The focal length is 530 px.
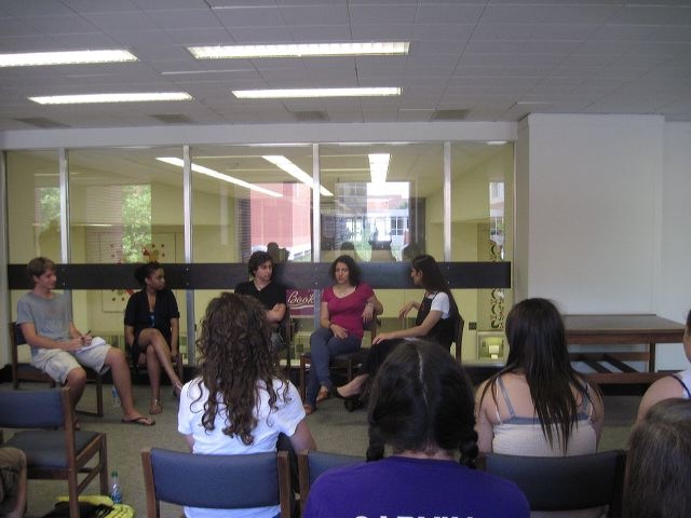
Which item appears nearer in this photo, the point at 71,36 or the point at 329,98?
the point at 71,36

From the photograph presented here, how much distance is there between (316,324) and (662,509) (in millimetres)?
4835

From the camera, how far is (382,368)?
1146 millimetres

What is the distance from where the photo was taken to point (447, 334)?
4.39 m

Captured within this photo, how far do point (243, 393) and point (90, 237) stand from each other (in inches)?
191

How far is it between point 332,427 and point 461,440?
3.36 metres

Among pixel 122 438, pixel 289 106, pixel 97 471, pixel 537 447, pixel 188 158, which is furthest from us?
pixel 188 158

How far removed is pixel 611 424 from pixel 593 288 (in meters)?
1.41

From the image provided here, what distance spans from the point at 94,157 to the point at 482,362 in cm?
482

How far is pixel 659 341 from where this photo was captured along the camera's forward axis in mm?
4301

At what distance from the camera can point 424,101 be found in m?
4.75

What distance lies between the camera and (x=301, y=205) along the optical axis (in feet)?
19.0

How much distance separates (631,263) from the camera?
5.23m

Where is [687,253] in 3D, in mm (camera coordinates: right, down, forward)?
(3595, -62, 5625)

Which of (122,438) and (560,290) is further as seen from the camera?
(560,290)

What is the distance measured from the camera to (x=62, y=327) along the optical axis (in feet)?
14.4

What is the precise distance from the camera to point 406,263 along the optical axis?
5605mm

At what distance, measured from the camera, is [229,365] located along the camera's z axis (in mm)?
1935

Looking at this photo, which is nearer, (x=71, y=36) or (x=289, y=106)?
(x=71, y=36)

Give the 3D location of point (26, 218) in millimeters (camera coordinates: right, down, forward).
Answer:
(-3588, -455, 6012)

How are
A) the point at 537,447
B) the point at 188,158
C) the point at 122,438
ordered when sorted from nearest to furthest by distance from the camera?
the point at 537,447 → the point at 122,438 → the point at 188,158

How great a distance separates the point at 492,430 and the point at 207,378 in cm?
104

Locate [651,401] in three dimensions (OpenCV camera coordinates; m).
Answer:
(1.04, 0.49, 1.82)
